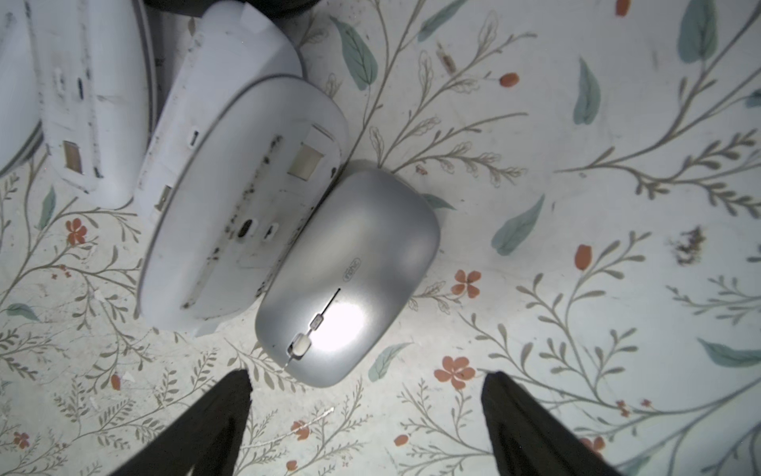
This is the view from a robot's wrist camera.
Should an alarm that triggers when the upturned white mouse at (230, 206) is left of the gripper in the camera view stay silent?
no
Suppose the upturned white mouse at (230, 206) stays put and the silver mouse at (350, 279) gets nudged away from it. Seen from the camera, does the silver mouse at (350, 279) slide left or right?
right
